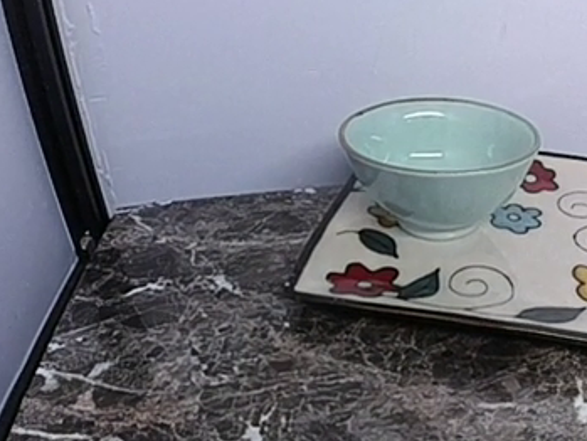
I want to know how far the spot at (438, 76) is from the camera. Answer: 43.5 centimeters
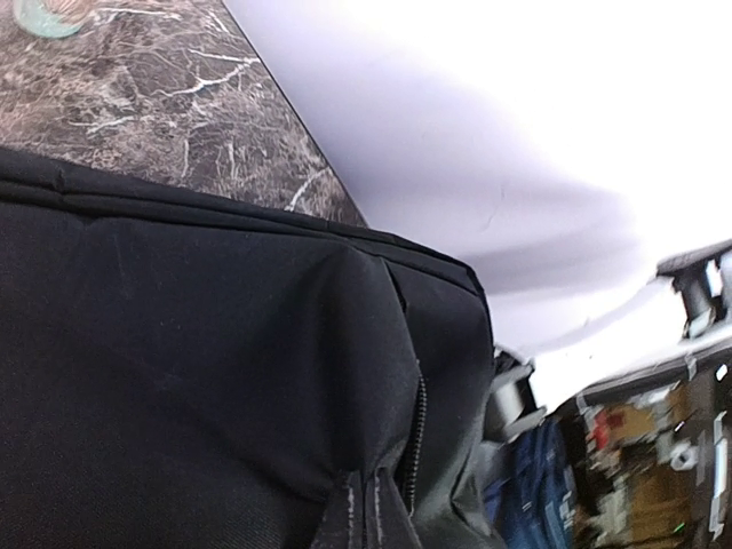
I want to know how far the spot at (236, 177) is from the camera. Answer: 35.2 centimeters
